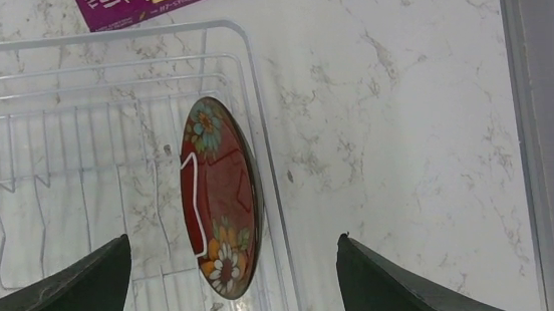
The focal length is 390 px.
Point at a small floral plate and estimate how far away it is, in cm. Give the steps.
Pixel: (223, 202)
Endpoints: (211, 98), (233, 299)
Span in the image = √((233 - 211)² + (299 - 98)²) = 202 px
Real span ≈ 15.2 cm
Depth = focal length · real span / span in the image = 390 · 15.2 / 202 = 29.3 cm
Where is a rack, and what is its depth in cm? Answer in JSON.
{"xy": [51, 136], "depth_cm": 38.8}
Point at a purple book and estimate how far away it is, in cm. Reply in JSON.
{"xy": [115, 0], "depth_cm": 39.4}
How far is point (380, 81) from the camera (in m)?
0.445
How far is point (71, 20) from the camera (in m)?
0.410
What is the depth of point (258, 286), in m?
0.389
